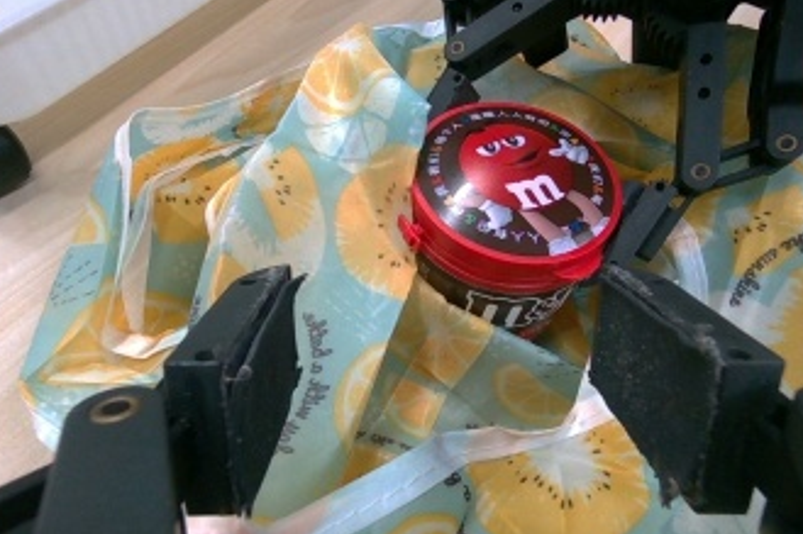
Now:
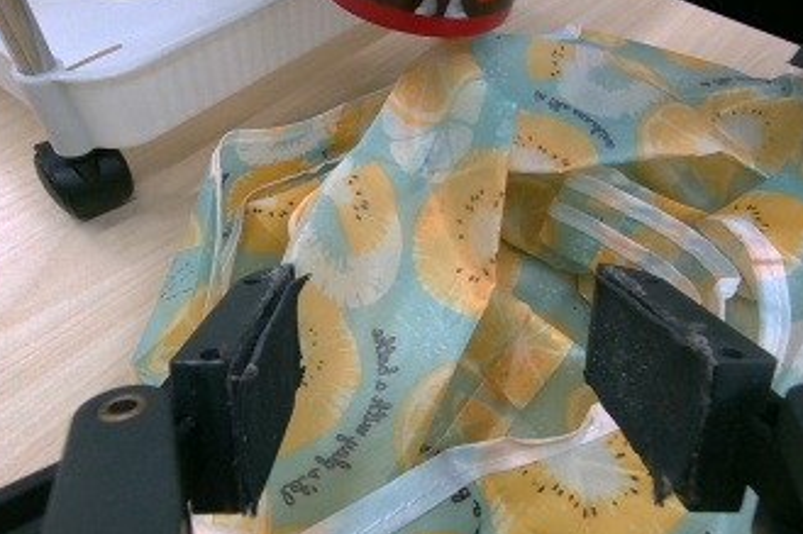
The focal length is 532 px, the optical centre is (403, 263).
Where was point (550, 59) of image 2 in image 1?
moved
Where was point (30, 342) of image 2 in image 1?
out of view
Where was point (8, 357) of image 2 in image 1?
out of view
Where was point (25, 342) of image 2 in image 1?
out of view
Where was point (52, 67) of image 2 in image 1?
out of view
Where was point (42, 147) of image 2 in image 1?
out of view
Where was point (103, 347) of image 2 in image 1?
[13, 337]
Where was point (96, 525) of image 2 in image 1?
on the gripper
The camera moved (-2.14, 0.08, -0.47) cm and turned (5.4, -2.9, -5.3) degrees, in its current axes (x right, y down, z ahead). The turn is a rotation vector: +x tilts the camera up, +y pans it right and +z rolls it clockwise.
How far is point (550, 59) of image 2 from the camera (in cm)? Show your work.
Match in image 1: it moved, so can't triangulate
Estimated depth ≈ 20.7 cm
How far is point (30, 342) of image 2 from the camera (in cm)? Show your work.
Match in image 1: out of view, so can't triangulate
Estimated depth ≈ 20.3 cm
